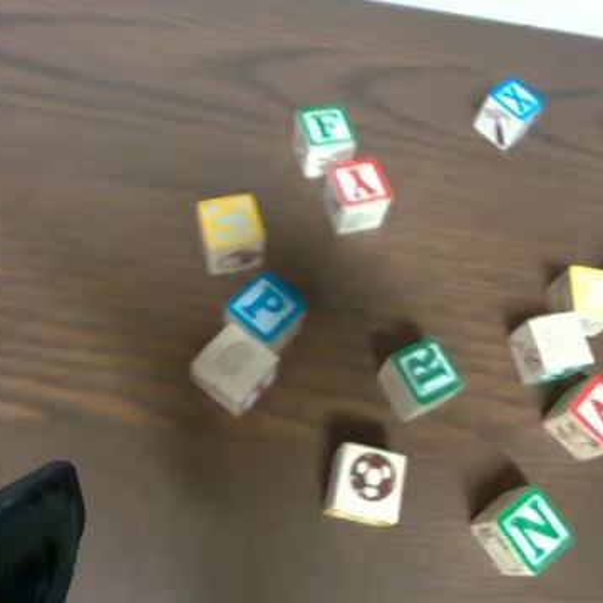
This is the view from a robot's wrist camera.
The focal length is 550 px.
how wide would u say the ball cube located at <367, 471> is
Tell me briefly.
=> Approximately 1.3 inches.
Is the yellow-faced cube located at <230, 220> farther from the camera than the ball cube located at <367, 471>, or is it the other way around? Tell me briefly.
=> That would be the yellow-faced cube.
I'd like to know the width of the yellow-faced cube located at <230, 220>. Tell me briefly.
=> Just about 1.2 inches.
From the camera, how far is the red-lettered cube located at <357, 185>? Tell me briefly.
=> Maybe 12.4 inches.
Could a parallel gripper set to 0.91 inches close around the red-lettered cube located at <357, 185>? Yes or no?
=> no
